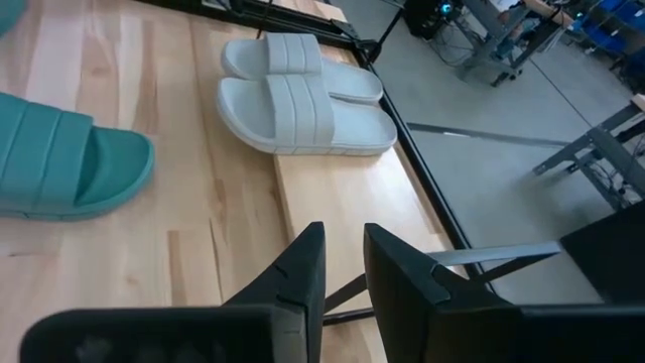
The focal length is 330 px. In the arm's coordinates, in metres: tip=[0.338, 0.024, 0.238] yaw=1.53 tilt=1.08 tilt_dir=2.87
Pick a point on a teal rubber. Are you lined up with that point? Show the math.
Teal rubber: pixel (77, 165)
Spot straight below the gripper: (222, 362)
Offset right in the image ≈ -0.162 m
Offset up in the image ≈ 0.135 m
Image right, in the arm's axes = (cos(yaw), sin(yaw)) = (cos(1.53), sin(1.53)) = (0.041, 0.999)
Image up, in the arm's axes = (-sin(yaw), cos(yaw)) = (-0.999, 0.041)
Move = offset right × image right + offset up × image up = -0.162 × (0.041, 0.999) + 0.135 × (-0.999, 0.041) = (-0.142, -0.156) m
New position = tip + move = (0.338, 0.024) + (-0.142, -0.156) = (0.196, -0.132) m
Distance to move = √((-0.142)² + (-0.156)²) = 0.211 m
Lined up (within 0.02 m)? 0.211 ≥ 0.02, so no
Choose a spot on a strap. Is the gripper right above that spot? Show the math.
Strap: pixel (294, 49)
Spot straight below the gripper: (222, 362)
Offset right in the image ≈ 0.012 m
Offset up in the image ≈ 0.361 m
Image right, in the arm's axes = (cos(yaw), sin(yaw)) = (cos(1.53), sin(1.53)) = (0.041, 0.999)
Image up, in the arm's axes = (-sin(yaw), cos(yaw)) = (-0.999, 0.041)
Move = offset right × image right + offset up × image up = 0.012 × (0.041, 0.999) + 0.361 × (-0.999, 0.041) = (-0.360, 0.027) m
New position = tip + move = (0.338, 0.024) + (-0.360, 0.027) = (-0.022, 0.051) m
Distance to move = √((-0.360)² + 0.027²) = 0.361 m
Lined up (within 0.02 m)? 0.361 ≥ 0.02, so no
